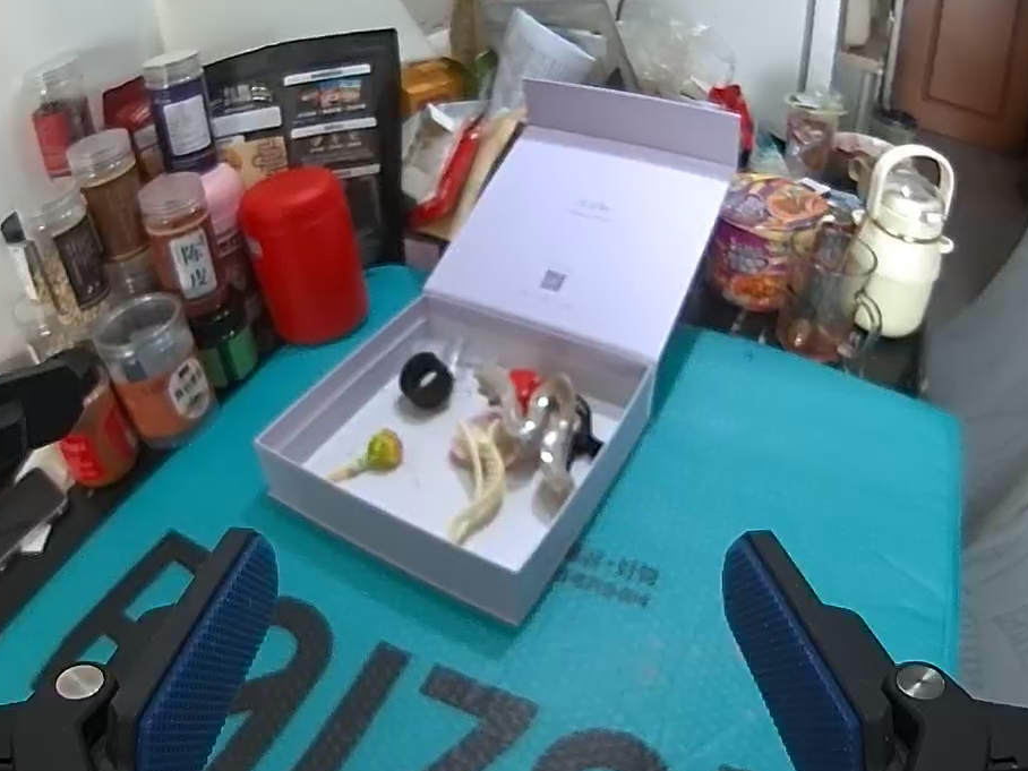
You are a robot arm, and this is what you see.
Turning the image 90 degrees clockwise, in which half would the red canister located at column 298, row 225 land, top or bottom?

Top

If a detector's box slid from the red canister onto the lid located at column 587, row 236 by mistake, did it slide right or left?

Right

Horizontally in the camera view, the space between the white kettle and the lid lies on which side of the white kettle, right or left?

Left

